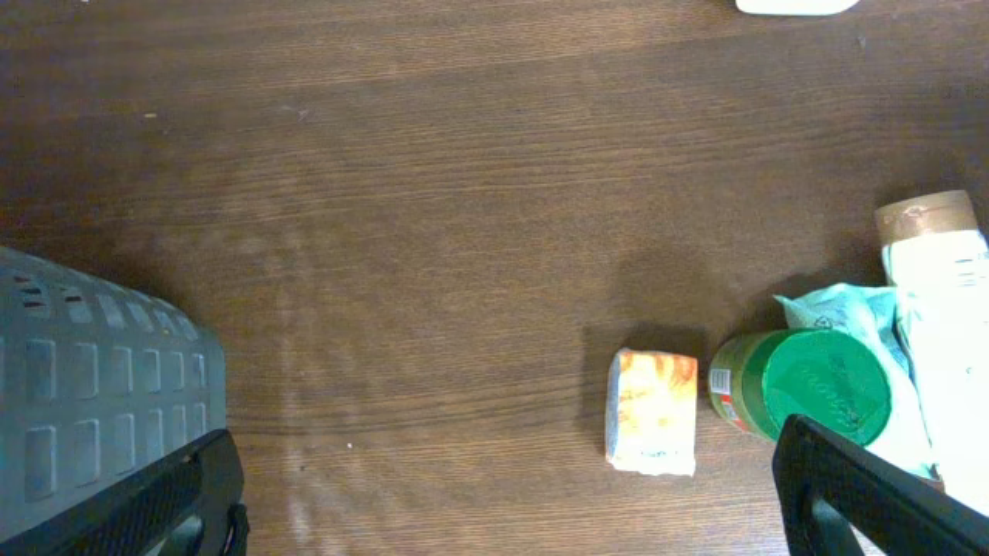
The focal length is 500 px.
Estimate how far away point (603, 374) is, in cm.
35.2
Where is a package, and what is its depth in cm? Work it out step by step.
Position in the image: (651, 416)
Endpoints: (649, 474), (652, 352)
Size in pixels = sqrt((652 - 649)^2 + (474 - 352)^2) = 122 px
Physical size: about 7.6 cm
Depth = focal length * physical size / size in pixels = 500 * 7.6 / 122 = 31.1 cm
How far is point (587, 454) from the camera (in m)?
0.34
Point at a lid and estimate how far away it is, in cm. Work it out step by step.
Position in the image: (825, 385)
Endpoints: (762, 380), (888, 390)
Size in pixels = sqrt((888 - 762)^2 + (390 - 380)^2) = 126 px
Physical size: about 6.5 cm
Depth = focal length * physical size / size in pixels = 500 * 6.5 / 126 = 25.8 cm
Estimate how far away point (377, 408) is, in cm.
35.6
